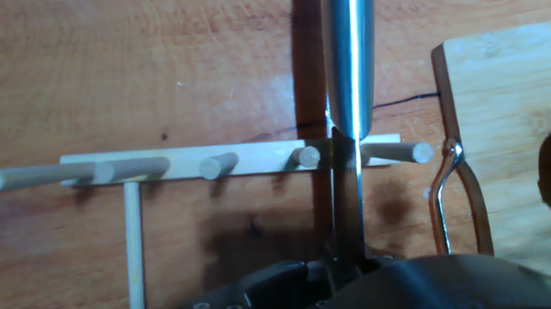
The z-distance from the camera to the steel handle at (347, 64) is 18.3 centimetres.
From where the picture was taken, the point at (545, 148) is about 26.2 centimetres away.
In camera coordinates, the point at (548, 182) has a depth of 26.1 centimetres.
The distance between the lens and the point at (530, 201) is 26.1 centimetres.
The distance between the camera and the point at (118, 38) comes out to 27.7 centimetres.
The camera is separated from the point at (246, 166) by 25.7 centimetres.
